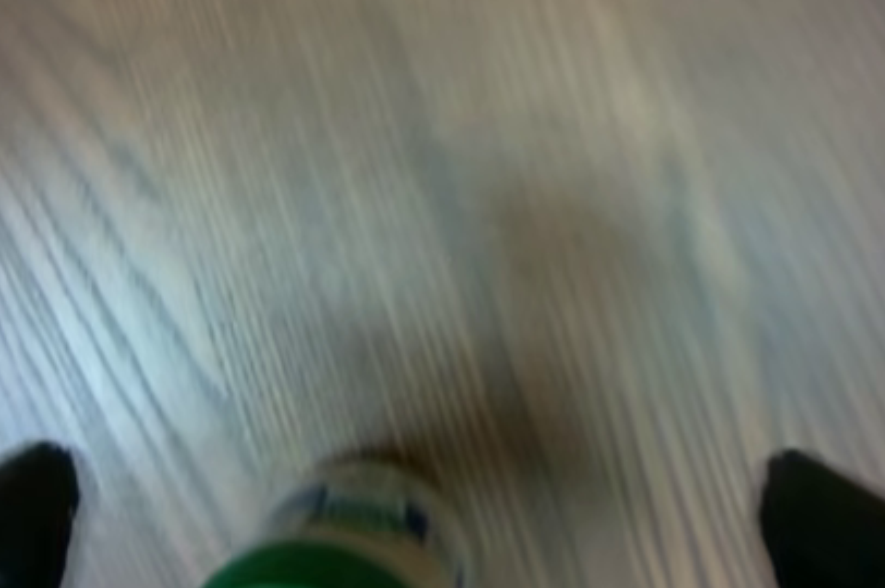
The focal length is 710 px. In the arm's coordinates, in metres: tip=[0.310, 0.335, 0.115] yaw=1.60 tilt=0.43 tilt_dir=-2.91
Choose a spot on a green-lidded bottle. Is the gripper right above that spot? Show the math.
Green-lidded bottle: pixel (360, 554)
Going straight down, the gripper lands at: (473, 332)
Error right in the image: about -0.021 m
Error up in the image: about -0.039 m
Image right, in the arm's axes = (cos(yaw), sin(yaw)) = (cos(1.60), sin(1.60)) = (-0.029, 1.000)
Image up, in the arm's axes = (-sin(yaw), cos(yaw)) = (-1.000, -0.029)
Move = error right * image right + error up * image up = -0.021 * (-0.029, 1.000) + (-0.039) * (-1.000, -0.029) = (0.040, -0.020) m
Goal = tip + move = (0.310, 0.335) + (0.040, -0.020) = (0.350, 0.315) m
Distance to move = sqrt(0.040^2 + (-0.020)^2) = 0.045 m
Lined up (within 0.02 m)? 0.045 >= 0.02, so no
